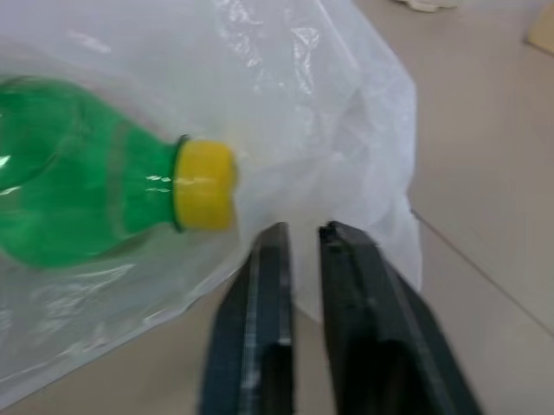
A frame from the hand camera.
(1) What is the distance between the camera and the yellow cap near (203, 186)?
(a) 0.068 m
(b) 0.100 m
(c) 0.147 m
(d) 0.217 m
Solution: (b)
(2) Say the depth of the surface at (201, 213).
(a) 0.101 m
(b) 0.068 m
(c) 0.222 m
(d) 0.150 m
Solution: (a)
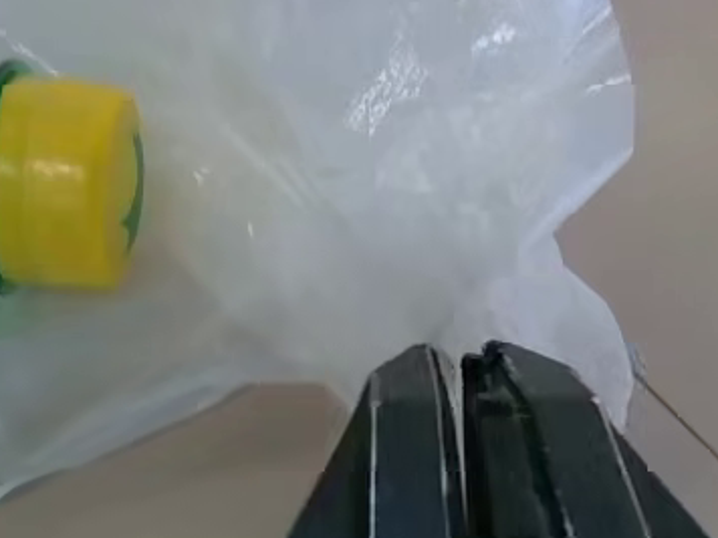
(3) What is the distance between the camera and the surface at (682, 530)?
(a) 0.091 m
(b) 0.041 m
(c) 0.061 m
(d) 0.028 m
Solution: (c)
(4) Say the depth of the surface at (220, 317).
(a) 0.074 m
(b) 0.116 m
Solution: (b)
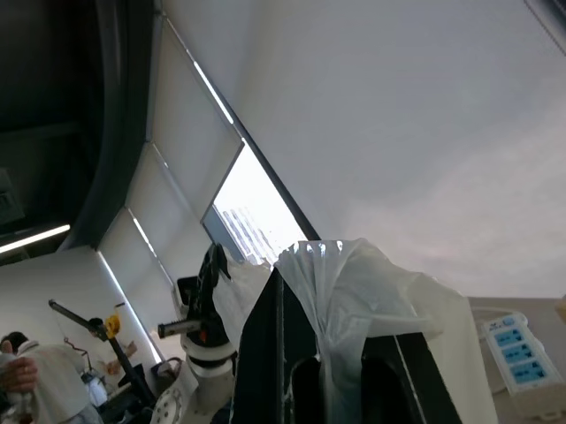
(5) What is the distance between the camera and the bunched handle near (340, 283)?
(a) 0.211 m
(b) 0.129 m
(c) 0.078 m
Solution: (c)
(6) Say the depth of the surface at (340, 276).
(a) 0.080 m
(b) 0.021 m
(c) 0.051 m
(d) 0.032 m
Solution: (a)
